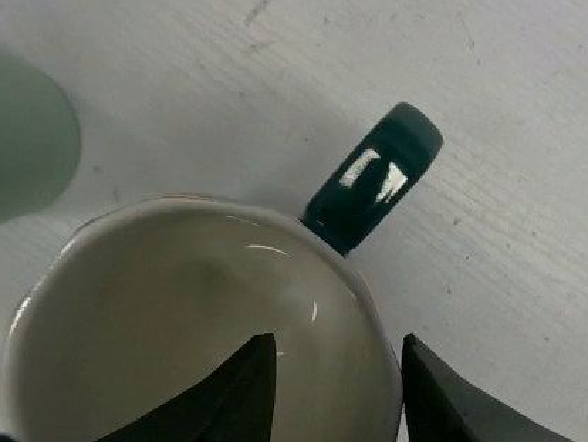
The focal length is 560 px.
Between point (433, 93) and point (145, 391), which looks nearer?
point (145, 391)

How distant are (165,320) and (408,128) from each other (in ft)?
0.273

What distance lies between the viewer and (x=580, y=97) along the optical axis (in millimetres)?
207

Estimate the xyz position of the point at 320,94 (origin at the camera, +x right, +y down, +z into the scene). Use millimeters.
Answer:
(10, -48, 216)

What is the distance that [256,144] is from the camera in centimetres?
22.1

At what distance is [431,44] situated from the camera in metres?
0.210

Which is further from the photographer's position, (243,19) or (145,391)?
(243,19)

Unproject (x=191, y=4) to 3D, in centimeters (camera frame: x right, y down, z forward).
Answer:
(-3.8, -8.0, 21.7)

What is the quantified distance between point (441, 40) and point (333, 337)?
12.0 cm

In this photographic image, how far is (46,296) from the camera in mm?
119

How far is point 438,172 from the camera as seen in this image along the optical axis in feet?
0.706

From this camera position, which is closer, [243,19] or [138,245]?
[138,245]

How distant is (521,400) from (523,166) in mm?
96

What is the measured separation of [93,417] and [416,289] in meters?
0.130

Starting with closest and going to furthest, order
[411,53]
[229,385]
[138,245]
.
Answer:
[229,385] < [138,245] < [411,53]

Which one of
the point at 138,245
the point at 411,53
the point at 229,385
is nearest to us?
the point at 229,385

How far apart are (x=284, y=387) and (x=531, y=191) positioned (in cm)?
12.3

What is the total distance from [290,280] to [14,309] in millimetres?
136

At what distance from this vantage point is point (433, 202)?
0.217 m

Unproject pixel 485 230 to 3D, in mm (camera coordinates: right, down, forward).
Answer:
(76, 4, 216)

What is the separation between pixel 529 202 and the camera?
213 millimetres

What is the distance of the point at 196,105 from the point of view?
0.725 feet

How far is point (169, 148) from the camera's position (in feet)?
0.735
